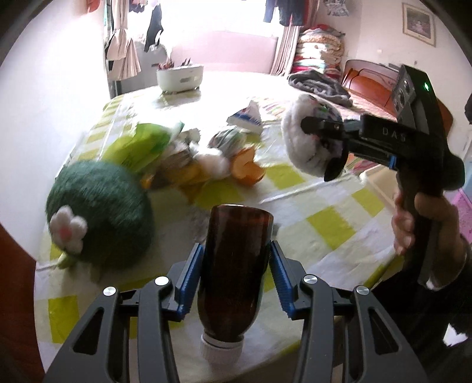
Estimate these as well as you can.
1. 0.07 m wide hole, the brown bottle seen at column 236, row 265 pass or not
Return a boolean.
True
